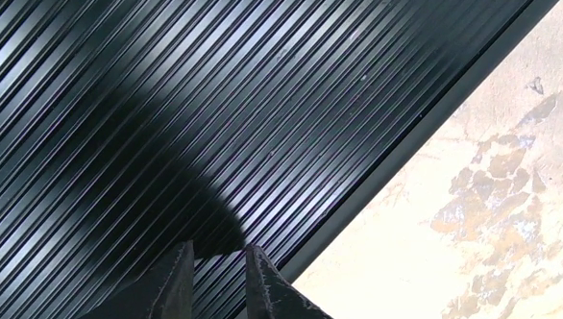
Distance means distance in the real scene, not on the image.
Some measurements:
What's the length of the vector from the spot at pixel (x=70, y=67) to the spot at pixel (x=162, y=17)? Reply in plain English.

Around 1.2 inches, point to point.

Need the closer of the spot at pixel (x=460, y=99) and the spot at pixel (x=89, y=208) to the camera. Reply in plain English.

The spot at pixel (x=89, y=208) is closer.

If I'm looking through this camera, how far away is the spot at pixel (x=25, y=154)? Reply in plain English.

That's 4.6 inches.

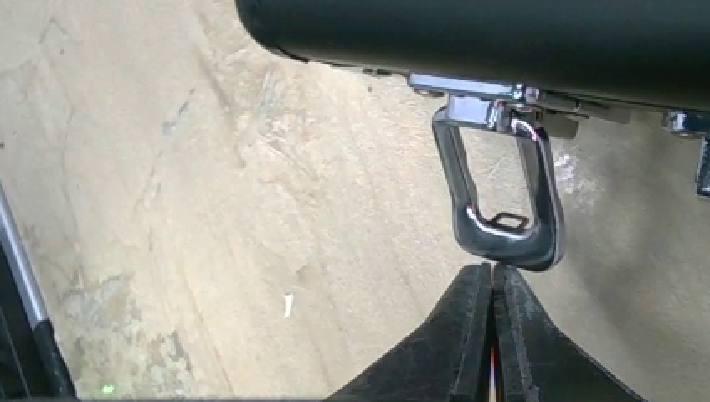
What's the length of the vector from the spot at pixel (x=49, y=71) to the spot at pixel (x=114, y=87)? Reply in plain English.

Around 2.3 inches, point to point.

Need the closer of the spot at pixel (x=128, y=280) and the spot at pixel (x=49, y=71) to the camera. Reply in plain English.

The spot at pixel (x=128, y=280) is closer.

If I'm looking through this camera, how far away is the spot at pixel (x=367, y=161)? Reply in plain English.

That's 8.3 inches.

